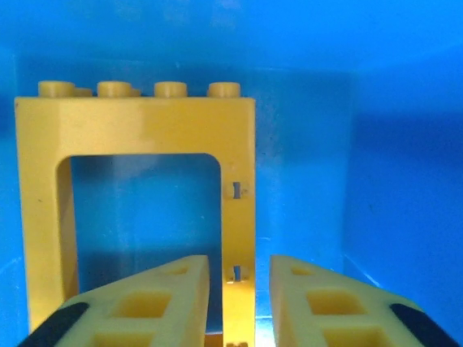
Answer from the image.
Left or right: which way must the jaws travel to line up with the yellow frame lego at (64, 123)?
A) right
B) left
B
